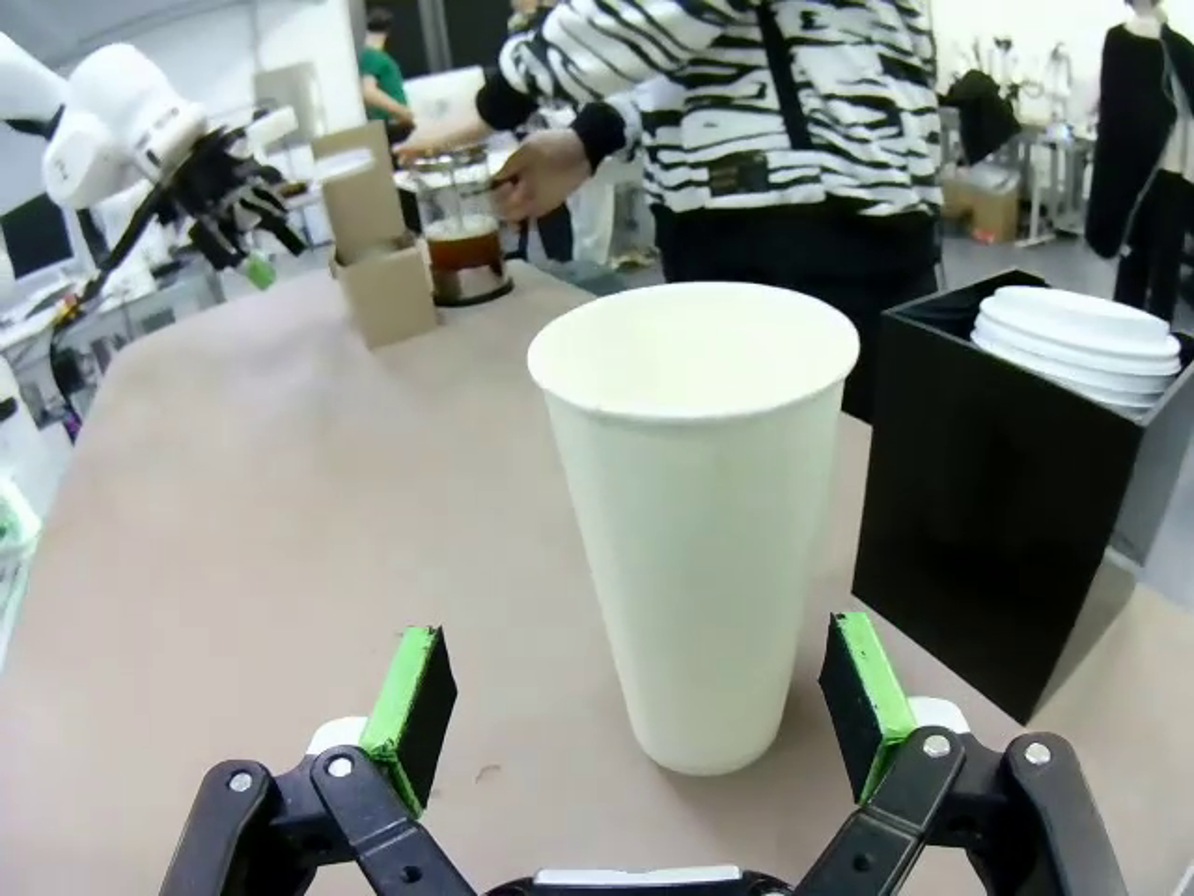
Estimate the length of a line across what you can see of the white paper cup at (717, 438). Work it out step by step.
Actual span ≈ 14.1 cm
Edges: (673, 285), (789, 685)
Span in the image = √((789 − 673)² + (685 − 285)²) = 416 px
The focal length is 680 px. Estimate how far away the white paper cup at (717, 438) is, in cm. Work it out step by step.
Distance = focal length × actual span / span in the image = 680 × 14.1 / 416 = 23.0 cm
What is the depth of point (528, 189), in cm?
72.5
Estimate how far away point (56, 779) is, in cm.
24.3
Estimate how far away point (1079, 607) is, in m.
0.19
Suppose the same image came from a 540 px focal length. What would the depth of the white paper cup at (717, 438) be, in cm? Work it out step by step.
Distance = focal length × actual span / span in the image = 540 × 14.1 / 416 = 18.3 cm
